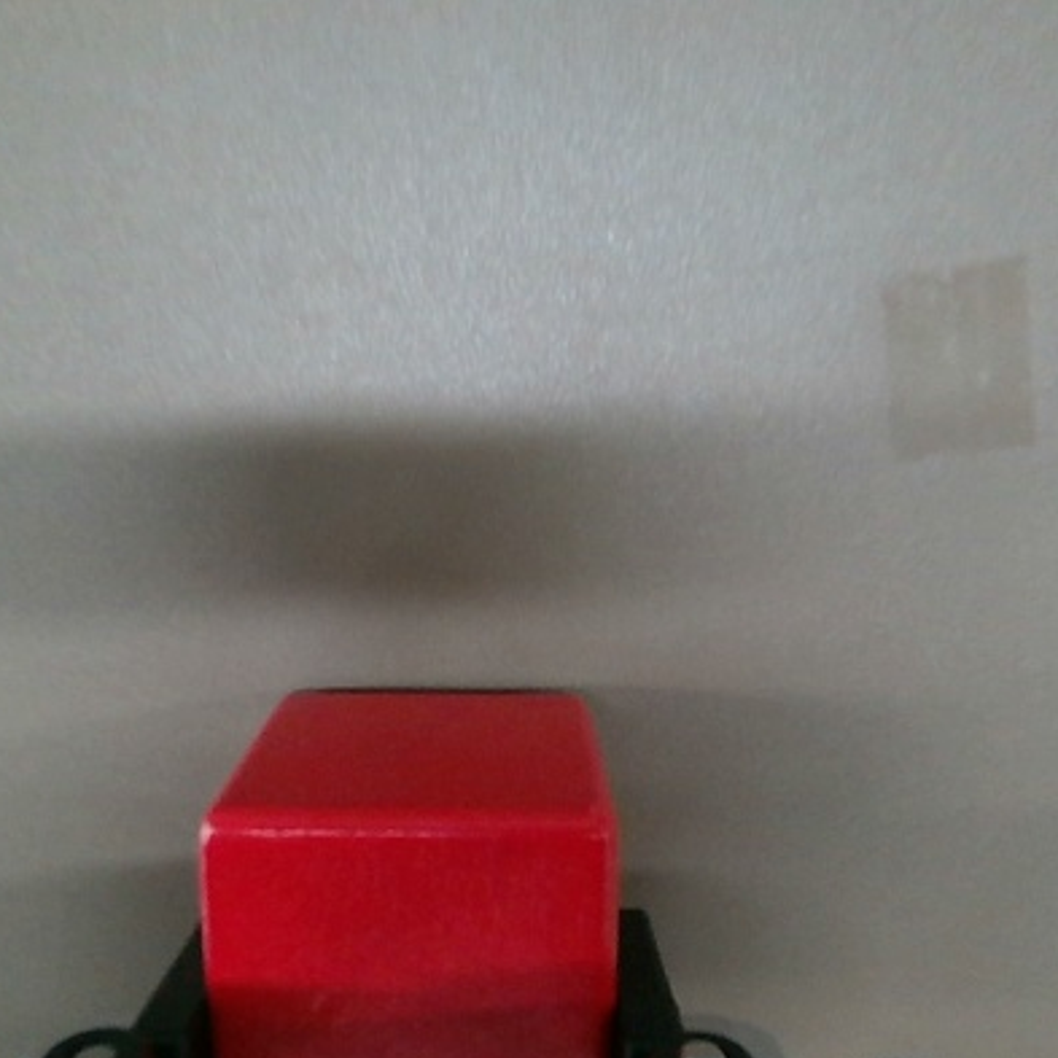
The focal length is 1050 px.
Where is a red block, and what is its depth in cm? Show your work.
Pixel: (407, 846)
Opposite edges: (205, 935), (615, 935)
Apparent size = 615 - 205 = 410 px
Physical size ~ 4.9 cm
Distance = focal length * physical size / apparent size = 1050 * 4.9 / 410 = 12.5 cm
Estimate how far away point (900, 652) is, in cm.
17.1
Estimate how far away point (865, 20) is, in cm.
15.3
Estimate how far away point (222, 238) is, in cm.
15.7
